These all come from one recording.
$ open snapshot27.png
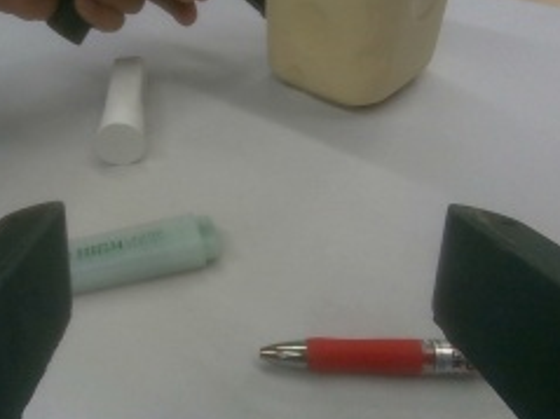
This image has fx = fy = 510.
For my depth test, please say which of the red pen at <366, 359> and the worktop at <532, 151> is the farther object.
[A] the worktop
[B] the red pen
A
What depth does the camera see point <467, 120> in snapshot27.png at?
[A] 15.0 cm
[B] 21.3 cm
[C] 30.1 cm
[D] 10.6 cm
C
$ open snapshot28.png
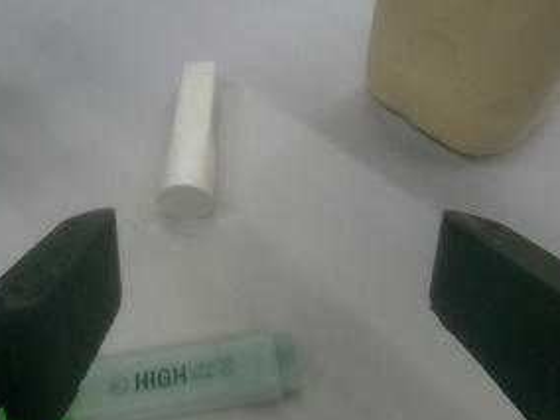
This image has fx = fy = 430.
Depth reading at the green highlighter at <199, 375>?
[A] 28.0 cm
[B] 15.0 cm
B
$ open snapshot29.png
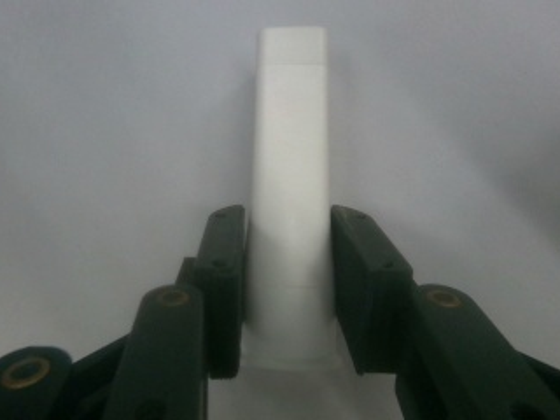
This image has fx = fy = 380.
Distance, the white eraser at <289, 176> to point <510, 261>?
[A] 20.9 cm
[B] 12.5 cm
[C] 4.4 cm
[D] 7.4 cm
D
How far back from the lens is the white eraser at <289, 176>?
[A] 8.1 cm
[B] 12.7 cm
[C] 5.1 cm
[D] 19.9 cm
A
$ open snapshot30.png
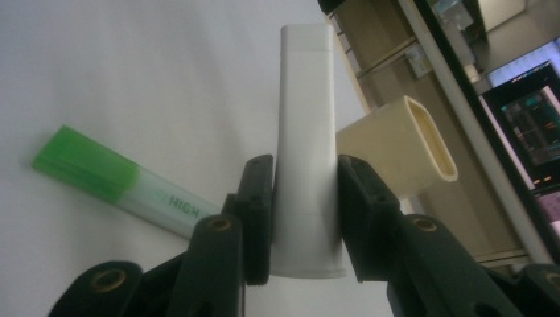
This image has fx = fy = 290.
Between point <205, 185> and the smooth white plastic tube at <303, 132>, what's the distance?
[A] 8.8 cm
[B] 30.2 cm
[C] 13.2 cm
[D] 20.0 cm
C
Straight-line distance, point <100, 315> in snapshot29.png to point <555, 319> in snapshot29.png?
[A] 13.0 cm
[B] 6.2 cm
A
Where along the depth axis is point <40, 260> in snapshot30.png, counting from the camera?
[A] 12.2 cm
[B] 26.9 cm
A
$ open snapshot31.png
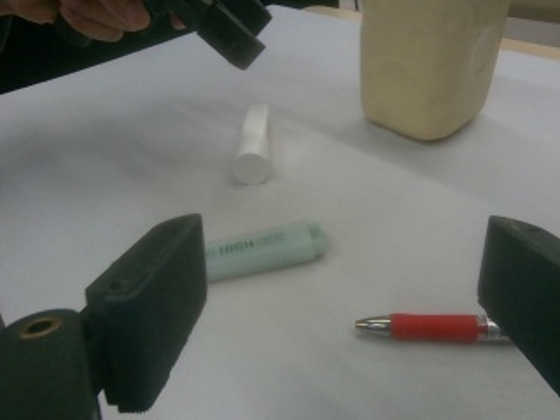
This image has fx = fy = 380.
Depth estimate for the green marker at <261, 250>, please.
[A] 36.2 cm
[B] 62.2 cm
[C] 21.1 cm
C
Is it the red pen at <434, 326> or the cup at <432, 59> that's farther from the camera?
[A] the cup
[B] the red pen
A
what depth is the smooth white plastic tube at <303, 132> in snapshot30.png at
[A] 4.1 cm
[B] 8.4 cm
B
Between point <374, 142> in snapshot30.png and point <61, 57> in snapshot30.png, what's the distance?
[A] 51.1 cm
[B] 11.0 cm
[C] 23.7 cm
C
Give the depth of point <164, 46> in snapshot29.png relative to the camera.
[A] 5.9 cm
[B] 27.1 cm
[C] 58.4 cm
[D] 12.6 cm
D
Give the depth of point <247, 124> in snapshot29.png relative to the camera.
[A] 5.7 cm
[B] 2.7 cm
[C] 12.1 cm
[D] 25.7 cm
C
